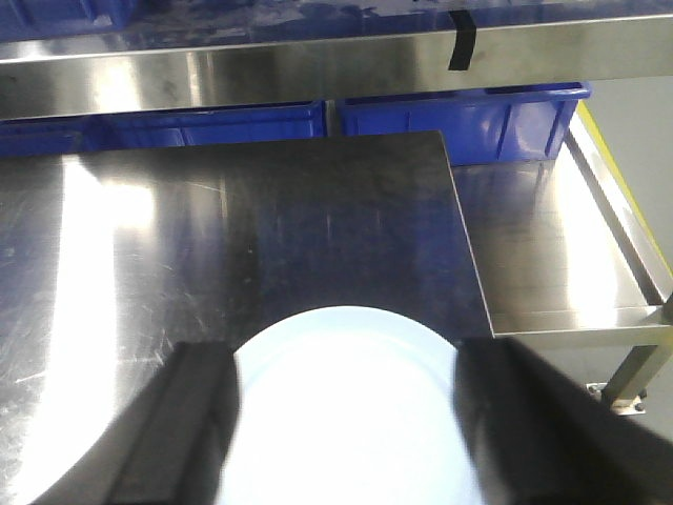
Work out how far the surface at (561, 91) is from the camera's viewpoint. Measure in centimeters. Roughly 100.8 centimeters from the viewpoint.
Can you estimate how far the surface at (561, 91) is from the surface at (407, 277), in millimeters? Looks like 779 millimeters.
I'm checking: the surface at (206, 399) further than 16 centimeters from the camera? no
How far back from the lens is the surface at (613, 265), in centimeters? 91.9 centimeters from the camera.
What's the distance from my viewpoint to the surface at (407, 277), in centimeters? Depth: 40.3 centimeters.
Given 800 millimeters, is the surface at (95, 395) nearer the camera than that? yes
